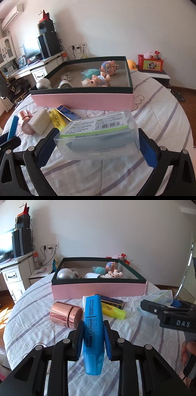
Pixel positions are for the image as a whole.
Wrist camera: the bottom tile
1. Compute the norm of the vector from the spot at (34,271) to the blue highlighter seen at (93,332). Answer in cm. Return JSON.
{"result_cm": 134.3}
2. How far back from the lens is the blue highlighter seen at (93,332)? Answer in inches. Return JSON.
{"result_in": 3.9}
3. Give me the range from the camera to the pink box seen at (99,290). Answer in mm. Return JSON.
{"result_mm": 248}
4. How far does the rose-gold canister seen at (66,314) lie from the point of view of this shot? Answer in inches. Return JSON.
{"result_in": 6.1}
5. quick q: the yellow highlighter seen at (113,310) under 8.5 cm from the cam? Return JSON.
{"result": false}
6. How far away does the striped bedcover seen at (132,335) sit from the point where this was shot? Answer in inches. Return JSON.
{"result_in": 6.7}
